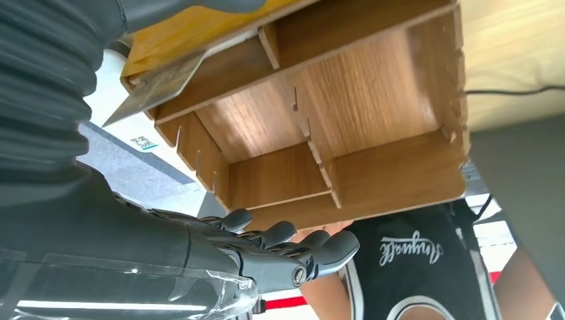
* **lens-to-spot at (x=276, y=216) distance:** 27.8 cm
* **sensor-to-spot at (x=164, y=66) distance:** 18.7 cm
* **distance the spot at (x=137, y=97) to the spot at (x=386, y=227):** 82.7 cm
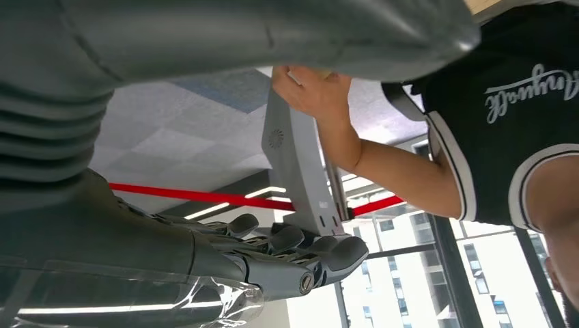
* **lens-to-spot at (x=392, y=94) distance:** 89.1 cm
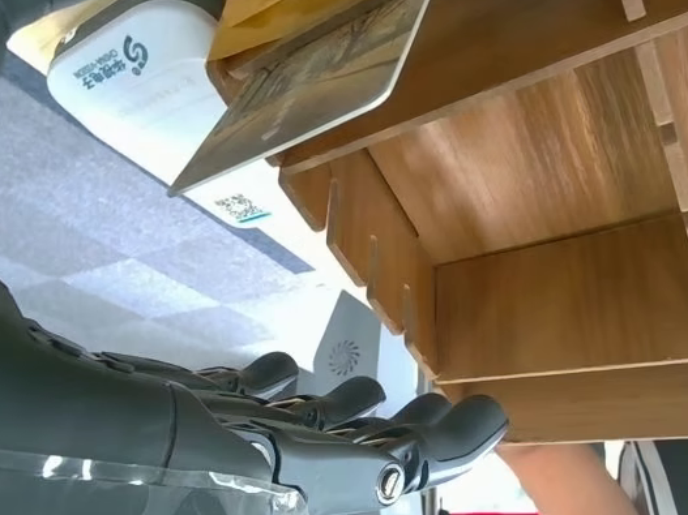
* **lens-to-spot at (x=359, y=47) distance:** 11.8 cm
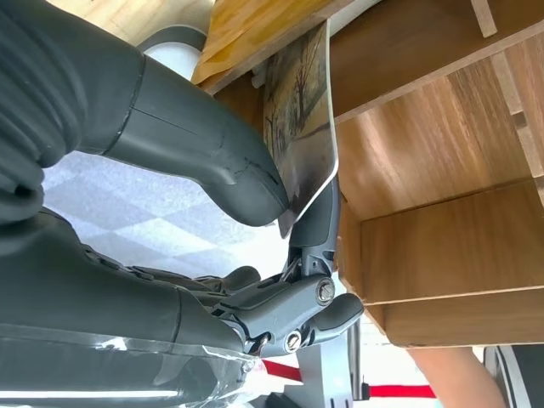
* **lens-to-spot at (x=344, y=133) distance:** 19.2 cm
